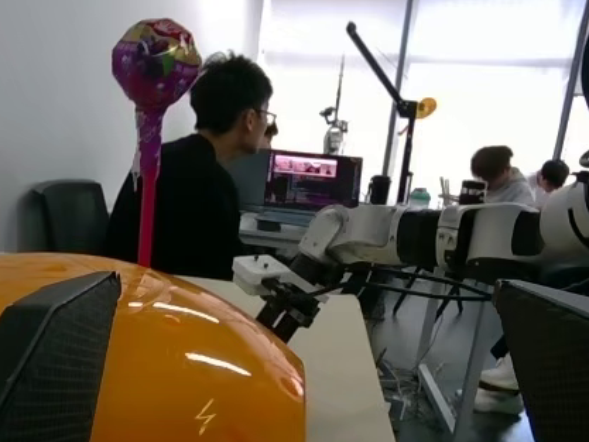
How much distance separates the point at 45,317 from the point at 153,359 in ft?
0.189

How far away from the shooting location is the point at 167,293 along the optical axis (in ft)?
0.518

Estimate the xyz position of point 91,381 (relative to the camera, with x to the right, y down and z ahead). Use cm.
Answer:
(-3.3, 2.6, 8.7)

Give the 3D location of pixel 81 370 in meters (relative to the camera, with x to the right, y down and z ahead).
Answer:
(-0.032, 0.023, 0.080)

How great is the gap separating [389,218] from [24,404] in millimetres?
479

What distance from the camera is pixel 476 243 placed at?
1.529ft

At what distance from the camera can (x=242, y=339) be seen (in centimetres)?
15.2

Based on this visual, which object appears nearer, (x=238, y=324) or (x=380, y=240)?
(x=238, y=324)

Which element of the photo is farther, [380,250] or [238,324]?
[380,250]

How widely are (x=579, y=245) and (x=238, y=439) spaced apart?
37.0 centimetres

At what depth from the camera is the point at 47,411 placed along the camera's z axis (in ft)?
0.218

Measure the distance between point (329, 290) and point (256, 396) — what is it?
16.16 inches

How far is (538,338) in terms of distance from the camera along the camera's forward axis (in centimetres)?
8.9

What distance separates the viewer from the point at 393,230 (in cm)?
51.6

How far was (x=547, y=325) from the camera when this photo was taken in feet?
0.284

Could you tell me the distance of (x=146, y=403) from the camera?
0.113m

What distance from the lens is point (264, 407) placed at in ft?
0.433

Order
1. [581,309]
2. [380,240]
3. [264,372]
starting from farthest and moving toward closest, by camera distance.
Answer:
[380,240] → [264,372] → [581,309]

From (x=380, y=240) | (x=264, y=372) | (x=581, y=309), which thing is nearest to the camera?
(x=581, y=309)

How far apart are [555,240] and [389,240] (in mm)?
141

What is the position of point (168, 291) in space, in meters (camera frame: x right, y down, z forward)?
(-0.037, 0.021, 0.160)

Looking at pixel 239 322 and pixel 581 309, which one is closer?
pixel 581 309
